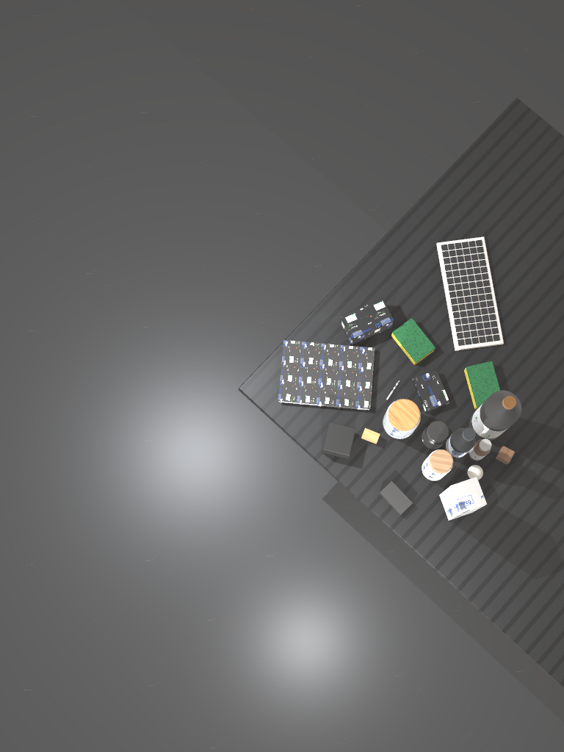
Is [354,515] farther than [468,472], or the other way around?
[354,515]

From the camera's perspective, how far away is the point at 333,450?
2.886 meters

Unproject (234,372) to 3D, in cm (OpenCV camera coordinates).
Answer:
(-16.4, -1.1, 391.2)

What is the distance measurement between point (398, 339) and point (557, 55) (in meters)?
1.765

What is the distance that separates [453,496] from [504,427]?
0.209 meters

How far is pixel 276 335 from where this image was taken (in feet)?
12.928

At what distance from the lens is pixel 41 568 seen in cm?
376.8

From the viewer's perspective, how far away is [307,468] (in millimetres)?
3841

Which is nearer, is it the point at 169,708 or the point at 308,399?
the point at 308,399

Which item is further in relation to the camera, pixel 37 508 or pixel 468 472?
pixel 37 508

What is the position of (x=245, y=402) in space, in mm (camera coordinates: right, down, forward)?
(-125, 92, 3889)

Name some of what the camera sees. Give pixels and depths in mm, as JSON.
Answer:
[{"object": "keyboard", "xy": [469, 294], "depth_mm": 3020}]

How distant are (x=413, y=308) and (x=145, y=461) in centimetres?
124.9

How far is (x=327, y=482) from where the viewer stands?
3832 mm

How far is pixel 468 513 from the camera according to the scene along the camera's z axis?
2.909 metres

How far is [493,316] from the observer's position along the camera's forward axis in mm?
3007

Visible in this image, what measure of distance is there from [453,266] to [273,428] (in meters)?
1.077

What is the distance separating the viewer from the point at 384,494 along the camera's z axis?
2.901 m
